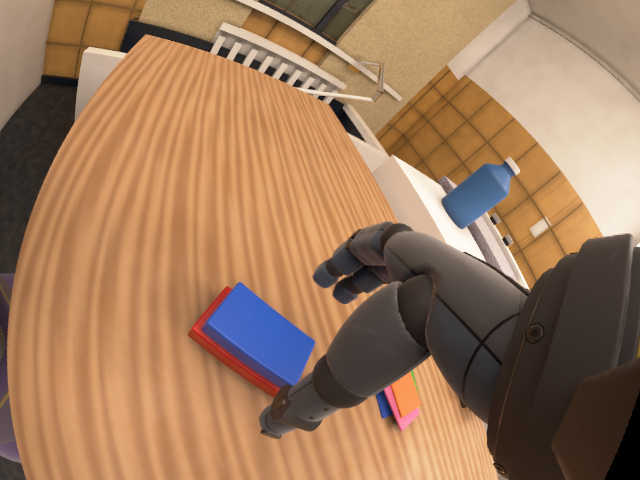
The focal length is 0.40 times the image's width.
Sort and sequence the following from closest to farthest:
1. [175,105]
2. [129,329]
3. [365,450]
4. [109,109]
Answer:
[129,329] < [365,450] < [109,109] < [175,105]

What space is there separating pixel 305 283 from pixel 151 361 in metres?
0.161

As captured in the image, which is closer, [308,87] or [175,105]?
[175,105]

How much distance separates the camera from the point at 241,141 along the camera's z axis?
0.323 meters

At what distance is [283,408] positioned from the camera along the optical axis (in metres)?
0.088

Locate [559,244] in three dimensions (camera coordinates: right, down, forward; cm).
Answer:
(173.4, 3.3, 130.4)

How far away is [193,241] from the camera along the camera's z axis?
0.202 metres

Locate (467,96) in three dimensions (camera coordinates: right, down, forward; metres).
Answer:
(1.392, -1.354, 1.902)

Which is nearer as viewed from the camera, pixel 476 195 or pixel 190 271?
pixel 190 271

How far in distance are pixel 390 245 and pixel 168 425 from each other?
16.8 centimetres

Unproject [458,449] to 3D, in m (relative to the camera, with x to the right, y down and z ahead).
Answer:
(0.191, 0.288, 0.236)

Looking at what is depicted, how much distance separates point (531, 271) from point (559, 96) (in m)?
1.481

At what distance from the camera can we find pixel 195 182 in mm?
237

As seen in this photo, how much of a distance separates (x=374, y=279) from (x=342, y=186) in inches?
11.30

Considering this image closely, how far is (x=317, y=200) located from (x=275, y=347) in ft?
0.771

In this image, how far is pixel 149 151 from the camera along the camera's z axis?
0.714 ft

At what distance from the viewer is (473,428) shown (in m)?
0.278

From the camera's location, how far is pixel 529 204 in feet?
4.964

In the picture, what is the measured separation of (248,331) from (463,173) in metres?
2.316

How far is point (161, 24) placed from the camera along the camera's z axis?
36.07 inches

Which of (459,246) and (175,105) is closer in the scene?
(175,105)

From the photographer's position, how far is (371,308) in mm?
74

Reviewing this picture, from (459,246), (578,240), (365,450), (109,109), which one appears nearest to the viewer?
(365,450)
